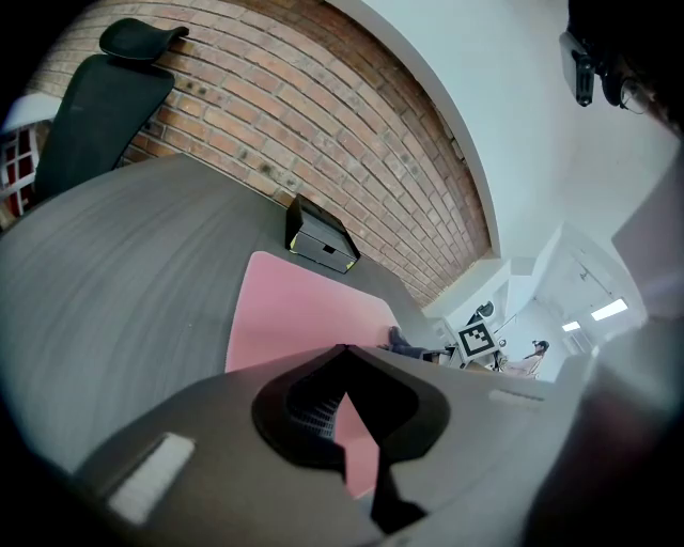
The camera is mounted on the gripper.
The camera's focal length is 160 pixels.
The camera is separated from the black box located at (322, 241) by 394 mm.
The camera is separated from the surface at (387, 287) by 678 mm.
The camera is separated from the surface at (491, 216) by 726 mm.
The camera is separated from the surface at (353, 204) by 626 mm.
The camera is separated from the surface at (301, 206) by 462 mm.
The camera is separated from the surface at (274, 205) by 516 mm.
